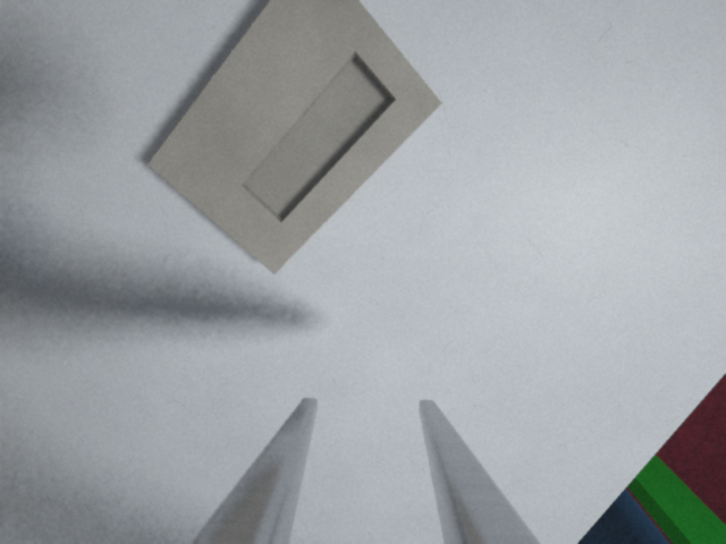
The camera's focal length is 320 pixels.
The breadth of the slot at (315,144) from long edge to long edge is 28 millimetres.
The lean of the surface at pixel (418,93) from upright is 90°.
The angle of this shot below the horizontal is 70°.
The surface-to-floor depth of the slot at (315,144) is 7 millimetres.
